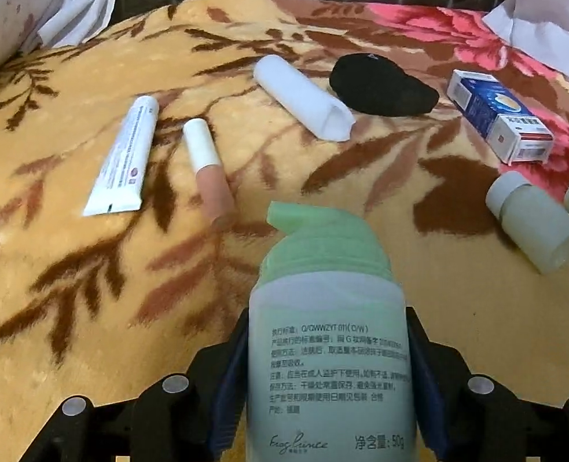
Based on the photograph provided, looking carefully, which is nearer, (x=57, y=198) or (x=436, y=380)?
(x=436, y=380)

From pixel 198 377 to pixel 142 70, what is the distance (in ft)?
1.13

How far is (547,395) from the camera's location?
11.7cm

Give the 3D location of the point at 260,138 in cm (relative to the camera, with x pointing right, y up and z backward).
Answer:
(-1.8, 6.6, -25.0)

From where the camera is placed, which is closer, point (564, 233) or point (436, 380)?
point (436, 380)

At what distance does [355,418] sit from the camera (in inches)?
2.79

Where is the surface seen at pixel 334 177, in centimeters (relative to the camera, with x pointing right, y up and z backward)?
(3.3, 3.5, -23.1)

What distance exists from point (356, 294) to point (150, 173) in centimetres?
18.0

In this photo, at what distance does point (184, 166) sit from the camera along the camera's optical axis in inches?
8.97

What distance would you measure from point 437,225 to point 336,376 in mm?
163

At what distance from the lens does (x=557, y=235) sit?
0.544 ft

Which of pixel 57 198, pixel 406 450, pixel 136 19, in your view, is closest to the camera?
pixel 406 450

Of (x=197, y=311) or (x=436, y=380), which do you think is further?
(x=197, y=311)

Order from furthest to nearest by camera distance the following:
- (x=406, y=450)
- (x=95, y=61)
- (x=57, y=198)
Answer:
(x=95, y=61) > (x=57, y=198) > (x=406, y=450)

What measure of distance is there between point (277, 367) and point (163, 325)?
0.306 ft

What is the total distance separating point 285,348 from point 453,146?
0.797 ft

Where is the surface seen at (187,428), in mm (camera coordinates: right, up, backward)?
(-22, -42, -67)

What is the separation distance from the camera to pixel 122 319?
15.6 centimetres

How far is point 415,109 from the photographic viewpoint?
270 mm

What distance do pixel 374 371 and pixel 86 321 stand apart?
142 mm

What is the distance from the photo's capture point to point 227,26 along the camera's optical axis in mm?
399

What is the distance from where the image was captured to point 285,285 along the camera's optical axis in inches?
3.64

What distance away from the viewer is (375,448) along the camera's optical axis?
0.223 ft
